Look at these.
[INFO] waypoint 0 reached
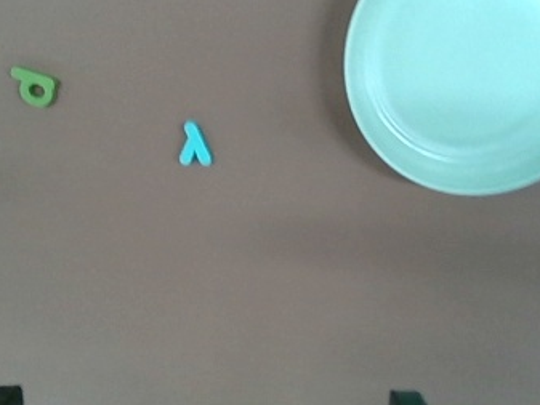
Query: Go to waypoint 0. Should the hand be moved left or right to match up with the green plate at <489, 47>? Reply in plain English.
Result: Going by the photo, right.
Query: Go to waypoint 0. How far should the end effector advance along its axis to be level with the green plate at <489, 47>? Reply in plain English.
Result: 290 millimetres forward.
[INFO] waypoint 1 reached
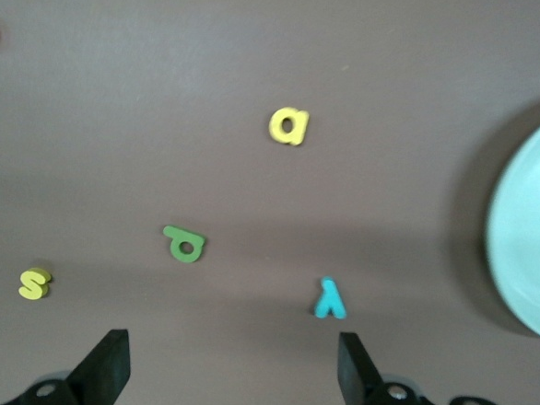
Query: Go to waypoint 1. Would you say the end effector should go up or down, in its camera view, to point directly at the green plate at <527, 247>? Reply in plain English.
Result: Direction: up.
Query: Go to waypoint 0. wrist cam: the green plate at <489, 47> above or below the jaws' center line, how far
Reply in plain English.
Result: The green plate at <489, 47> is 120 millimetres up.
